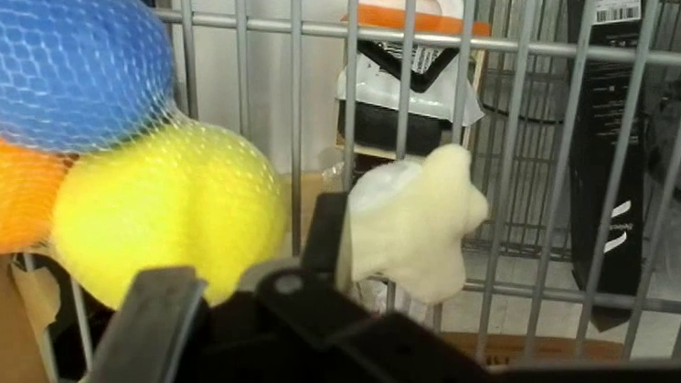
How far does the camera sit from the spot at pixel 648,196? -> 770 millimetres
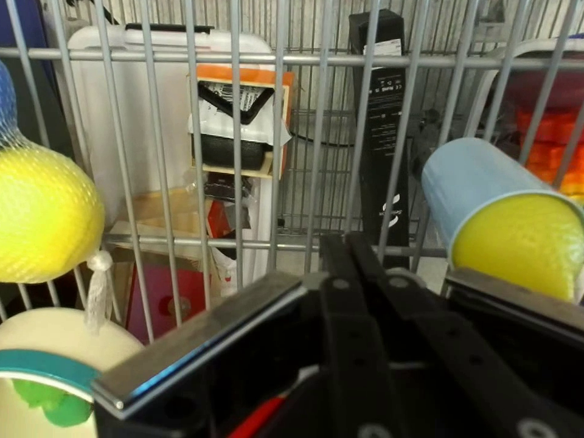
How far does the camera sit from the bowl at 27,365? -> 228 millimetres
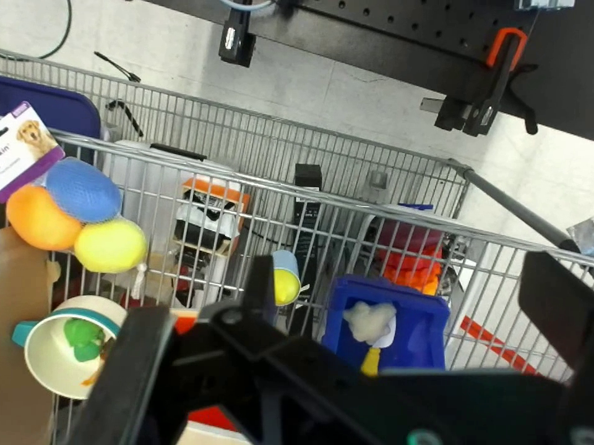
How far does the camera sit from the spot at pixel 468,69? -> 489 millimetres
